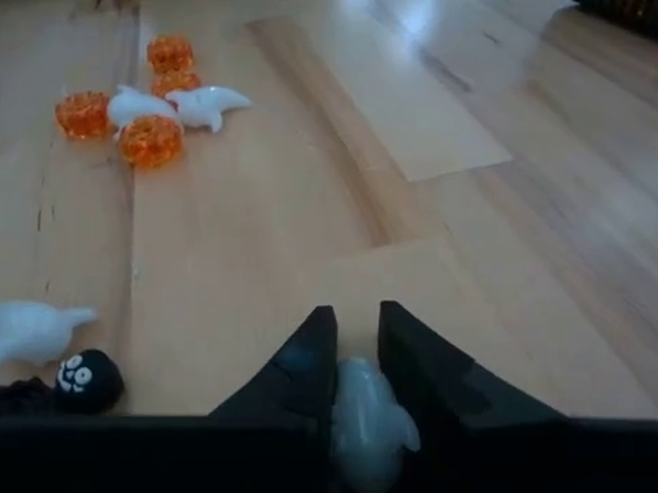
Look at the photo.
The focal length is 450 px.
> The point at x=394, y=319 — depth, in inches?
3.7 inches.
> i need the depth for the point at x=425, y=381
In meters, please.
0.071 meters.
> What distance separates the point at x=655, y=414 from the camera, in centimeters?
8.3 centimeters.
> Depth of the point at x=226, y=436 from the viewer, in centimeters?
3.5 centimeters.
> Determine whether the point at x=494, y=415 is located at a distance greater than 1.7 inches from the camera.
Yes.
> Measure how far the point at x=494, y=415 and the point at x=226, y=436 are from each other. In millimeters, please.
38 millimeters.
